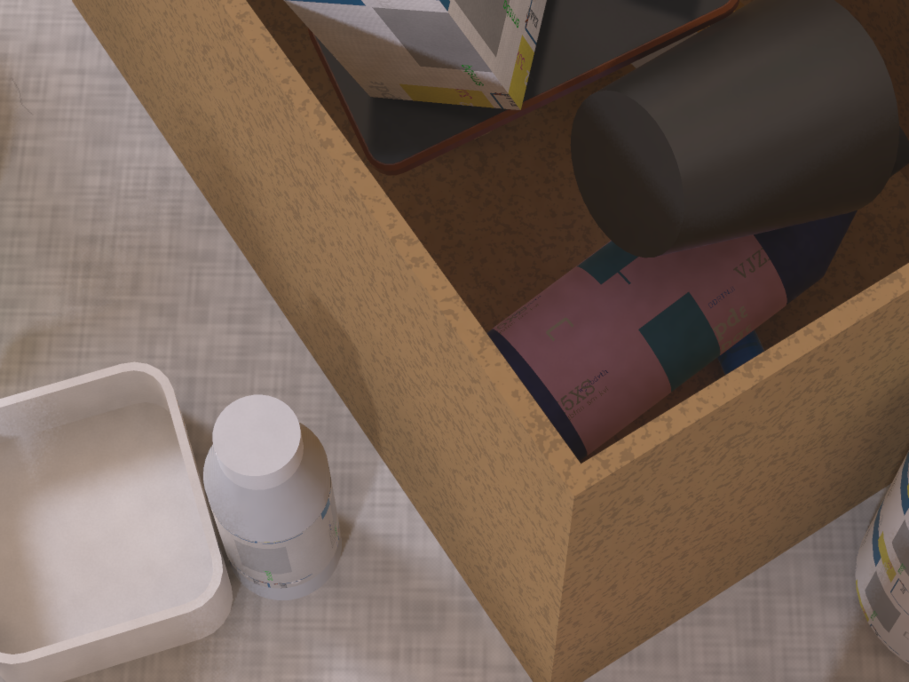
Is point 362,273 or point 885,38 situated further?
point 885,38

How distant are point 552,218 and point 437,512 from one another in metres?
0.153

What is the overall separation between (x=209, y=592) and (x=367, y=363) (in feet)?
0.344

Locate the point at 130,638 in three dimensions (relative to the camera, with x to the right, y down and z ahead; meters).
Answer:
(-0.120, 0.110, 0.743)

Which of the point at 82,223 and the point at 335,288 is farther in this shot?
the point at 82,223

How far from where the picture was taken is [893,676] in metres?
0.760

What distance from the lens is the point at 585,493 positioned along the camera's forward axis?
0.562 m

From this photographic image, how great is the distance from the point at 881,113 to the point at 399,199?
235 millimetres

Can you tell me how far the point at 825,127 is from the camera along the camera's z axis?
676mm

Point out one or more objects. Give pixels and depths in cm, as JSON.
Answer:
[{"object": "bottle", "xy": [272, 499], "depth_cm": 69.4}]

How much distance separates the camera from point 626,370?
2.445ft

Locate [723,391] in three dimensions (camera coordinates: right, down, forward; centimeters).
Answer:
(7.6, 1.4, 57.1)

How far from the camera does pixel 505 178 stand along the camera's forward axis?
2.790ft

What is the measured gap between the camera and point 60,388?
77.7 centimetres

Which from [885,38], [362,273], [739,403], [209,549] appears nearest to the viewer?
[739,403]

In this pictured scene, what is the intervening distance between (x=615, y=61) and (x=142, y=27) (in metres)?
0.192

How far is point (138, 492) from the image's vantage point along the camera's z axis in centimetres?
79.1

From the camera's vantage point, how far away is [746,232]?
691mm
